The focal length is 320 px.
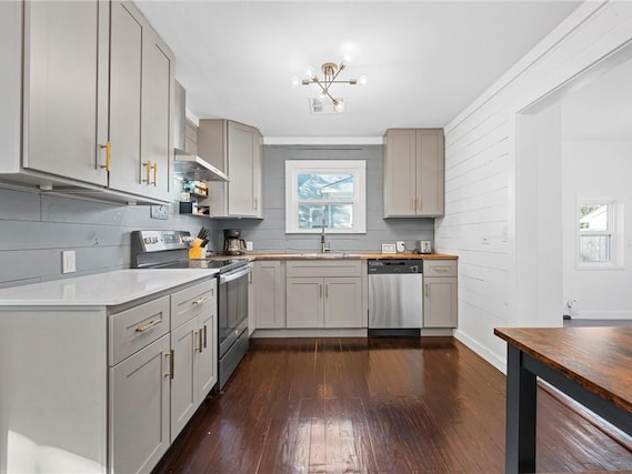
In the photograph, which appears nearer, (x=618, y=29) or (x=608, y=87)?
(x=618, y=29)

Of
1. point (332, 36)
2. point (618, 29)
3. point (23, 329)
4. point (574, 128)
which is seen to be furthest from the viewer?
point (574, 128)

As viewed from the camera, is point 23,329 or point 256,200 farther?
point 256,200

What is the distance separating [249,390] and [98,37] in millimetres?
2366

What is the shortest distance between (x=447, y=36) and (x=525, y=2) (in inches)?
18.0

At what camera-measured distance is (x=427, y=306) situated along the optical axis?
3.75 m

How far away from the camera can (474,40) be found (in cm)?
220

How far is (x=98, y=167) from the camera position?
154 centimetres

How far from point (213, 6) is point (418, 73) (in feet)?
5.37

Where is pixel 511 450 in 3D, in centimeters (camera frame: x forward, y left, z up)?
(100, -62, -67)

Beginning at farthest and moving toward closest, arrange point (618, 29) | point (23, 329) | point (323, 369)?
1. point (323, 369)
2. point (618, 29)
3. point (23, 329)

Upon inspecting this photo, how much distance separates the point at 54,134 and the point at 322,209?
335cm

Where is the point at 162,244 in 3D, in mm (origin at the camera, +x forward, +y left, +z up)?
(2673, 1253, -63)

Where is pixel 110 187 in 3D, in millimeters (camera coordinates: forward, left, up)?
(1632, 1021, 249)

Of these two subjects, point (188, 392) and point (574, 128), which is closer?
point (188, 392)

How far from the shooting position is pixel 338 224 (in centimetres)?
444

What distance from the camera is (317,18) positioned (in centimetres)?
201

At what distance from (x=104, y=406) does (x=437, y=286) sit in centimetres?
338

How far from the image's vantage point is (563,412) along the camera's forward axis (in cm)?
212

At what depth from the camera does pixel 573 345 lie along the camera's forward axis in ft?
2.96

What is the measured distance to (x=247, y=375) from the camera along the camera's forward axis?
274cm

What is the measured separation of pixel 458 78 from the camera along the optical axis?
8.99 feet

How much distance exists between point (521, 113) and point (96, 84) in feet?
9.37
